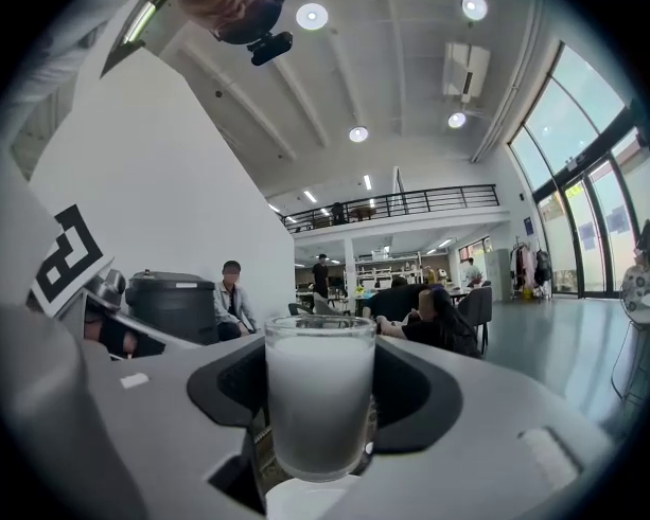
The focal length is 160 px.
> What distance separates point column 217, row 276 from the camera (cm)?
156cm
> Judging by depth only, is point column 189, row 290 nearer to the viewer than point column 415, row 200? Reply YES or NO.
YES
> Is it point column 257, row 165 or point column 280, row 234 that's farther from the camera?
Point column 257, row 165
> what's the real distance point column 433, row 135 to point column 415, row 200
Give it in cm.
257cm
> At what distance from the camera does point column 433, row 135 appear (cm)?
389cm
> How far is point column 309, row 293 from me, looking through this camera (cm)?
769cm
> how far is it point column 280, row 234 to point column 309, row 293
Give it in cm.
524cm
